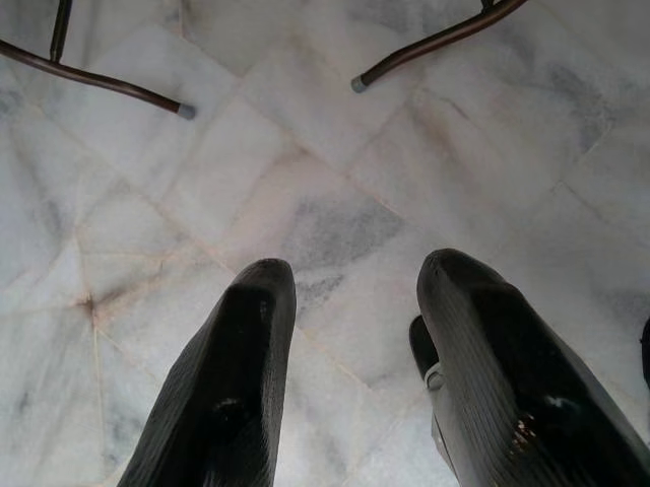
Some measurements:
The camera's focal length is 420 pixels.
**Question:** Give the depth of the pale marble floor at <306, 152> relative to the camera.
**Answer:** 74.9 centimetres

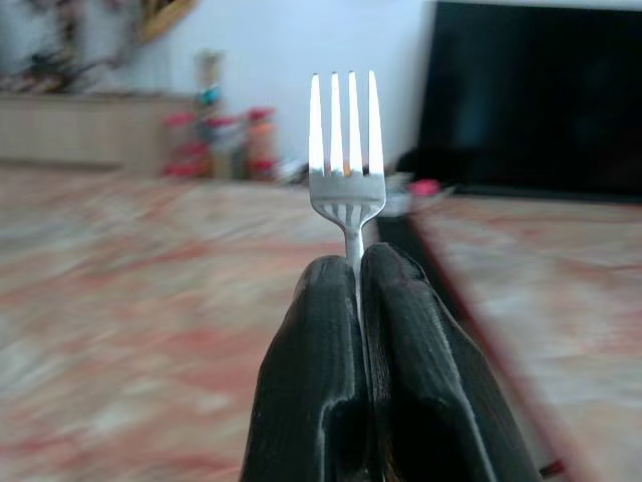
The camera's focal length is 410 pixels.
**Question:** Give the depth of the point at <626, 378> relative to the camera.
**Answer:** 33.7 centimetres

